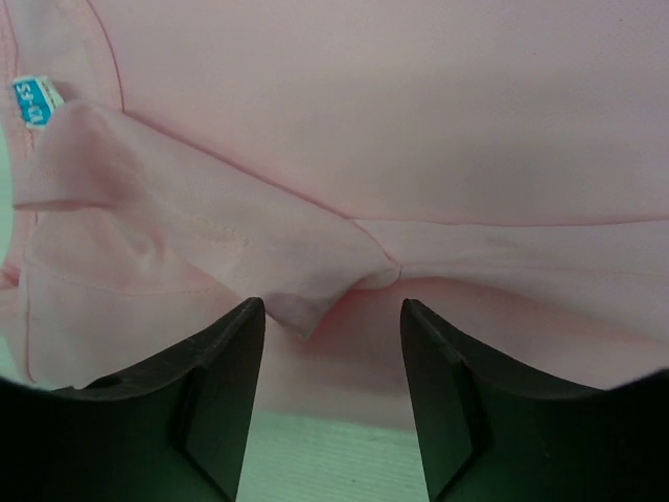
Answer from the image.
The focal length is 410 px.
Does pixel (289, 83) fall at a range of less than 7 cm from the camera? True or false?
Answer: false
how far apart pixel (23, 340) and pixel (635, 368)
(in centimeters) A rough figure will do.
Answer: 27 cm
Order pixel (567, 89) and pixel (23, 340) by distance to the camera: which is closest?
Answer: pixel (567, 89)
distance pixel (567, 89) and pixel (147, 227)
(in centimeters) A rough figure will do.
Answer: 18 cm
Distance of pixel (562, 297) from the lens, in centimeters? A rough figure will do.
Answer: 15 cm
I'd like to know the distance between pixel (289, 83) and pixel (562, 297). (in centimeters) A rough figure will do.
Answer: 13 cm
Pixel (147, 227) or pixel (536, 351): which one is nearer the camera?
Answer: pixel (536, 351)
